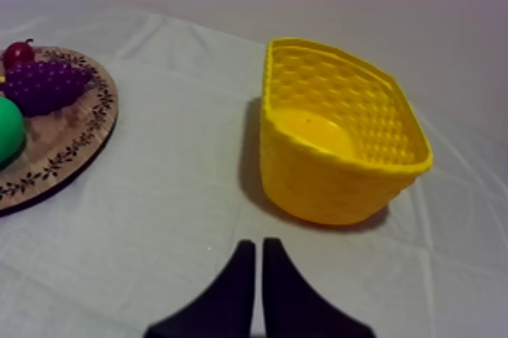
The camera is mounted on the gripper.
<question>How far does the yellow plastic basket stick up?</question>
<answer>Its top is 10.3 cm up.</answer>
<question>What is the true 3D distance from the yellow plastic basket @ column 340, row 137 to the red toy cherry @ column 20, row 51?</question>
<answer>Somewhere around 45.0 cm.</answer>
